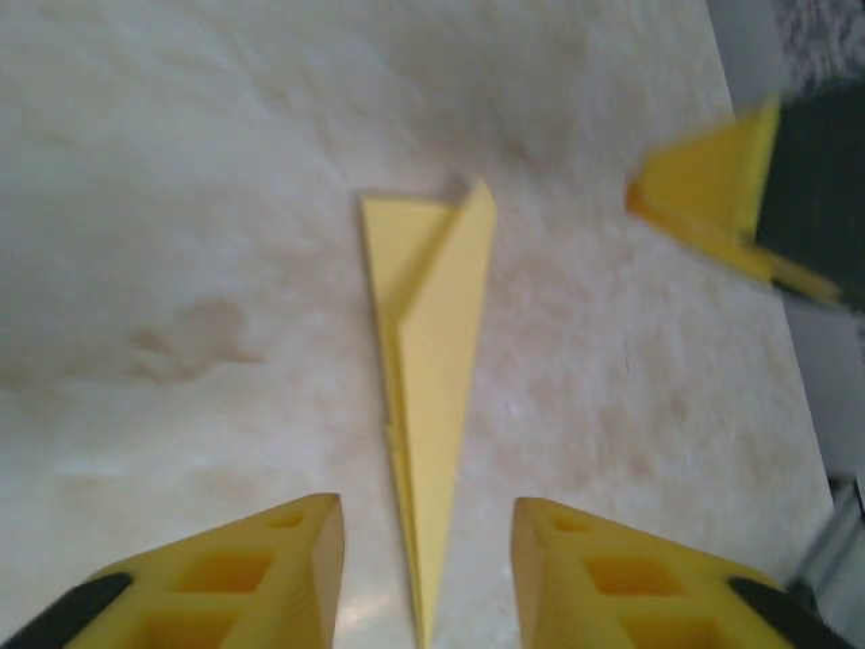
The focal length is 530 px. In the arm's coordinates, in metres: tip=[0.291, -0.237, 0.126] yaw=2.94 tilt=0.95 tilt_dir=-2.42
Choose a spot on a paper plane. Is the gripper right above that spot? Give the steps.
Paper plane: at (435, 365)
Going straight down, the gripper lands at: (210, 493)
Error right in the picture ~ 0.084 m
Error up in the picture ~ 0.052 m
Picture right, in the arm's axes = (cos(yaw), sin(yaw)) = (cos(2.94), sin(2.94)) = (-0.980, 0.200)
Picture up, in the arm's axes = (-sin(yaw), cos(yaw)) = (-0.200, -0.980)
Move = error right * picture right + error up * picture up = 0.084 * (-0.980, 0.200) + 0.052 * (-0.200, -0.980) = (-0.093, -0.034) m
New position = tip + move = (0.291, -0.237) + (-0.093, -0.034) = (0.198, -0.271) m
Length of the move = sqrt((-0.093)**2 + (-0.034)**2) = 0.099 m
Lined up (within 0.02 m)? 0.099 >= 0.02, so no
